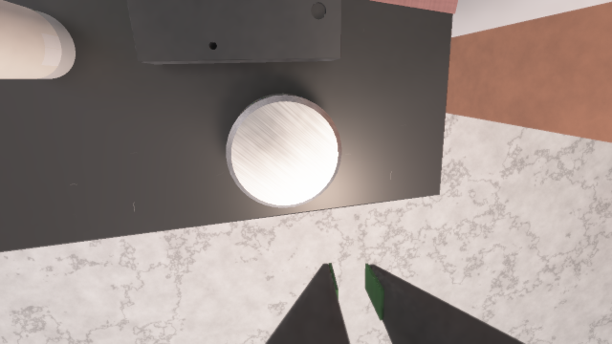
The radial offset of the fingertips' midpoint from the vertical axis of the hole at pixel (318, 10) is 0.141 metres.
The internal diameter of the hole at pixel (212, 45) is 0.005 metres.
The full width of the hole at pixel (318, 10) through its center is 0.010 metres.
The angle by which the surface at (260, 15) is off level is 0 deg.
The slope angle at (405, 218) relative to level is 0 deg.
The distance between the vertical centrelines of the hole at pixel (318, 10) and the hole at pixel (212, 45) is 0.071 metres.
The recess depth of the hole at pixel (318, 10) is 0.003 metres.
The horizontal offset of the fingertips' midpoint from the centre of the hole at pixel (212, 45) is 0.138 metres.
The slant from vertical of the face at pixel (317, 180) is 90 deg.
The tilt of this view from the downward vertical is 19 deg.
